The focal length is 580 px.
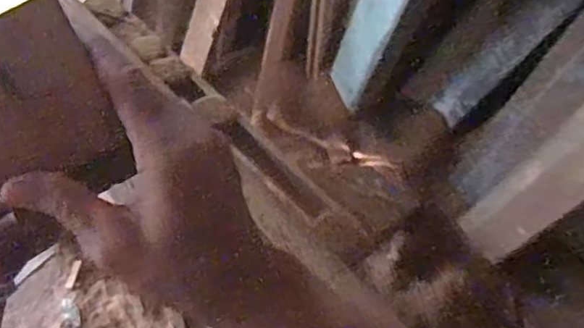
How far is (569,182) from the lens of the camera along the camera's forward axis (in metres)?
1.138

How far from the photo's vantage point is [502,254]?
1331 millimetres

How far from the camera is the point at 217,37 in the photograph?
4.416ft

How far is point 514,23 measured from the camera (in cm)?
122.2

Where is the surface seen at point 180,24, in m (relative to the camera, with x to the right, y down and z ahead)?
(-0.270, -0.334, 1.347)

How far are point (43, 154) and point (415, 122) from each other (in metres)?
1.293

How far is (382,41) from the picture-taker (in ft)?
4.163

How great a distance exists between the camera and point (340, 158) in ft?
4.747

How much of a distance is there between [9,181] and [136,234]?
72 millimetres

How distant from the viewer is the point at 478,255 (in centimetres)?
137.9

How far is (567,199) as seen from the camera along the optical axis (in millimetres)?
1153

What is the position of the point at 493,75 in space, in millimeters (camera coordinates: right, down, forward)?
(406, -191, 1320)

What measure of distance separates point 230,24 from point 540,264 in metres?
0.797

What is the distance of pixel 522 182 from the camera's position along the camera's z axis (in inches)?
47.92

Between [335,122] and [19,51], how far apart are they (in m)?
1.203

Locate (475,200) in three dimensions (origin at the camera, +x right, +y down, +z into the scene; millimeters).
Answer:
(367, 71, 1328)

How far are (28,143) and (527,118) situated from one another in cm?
105.3
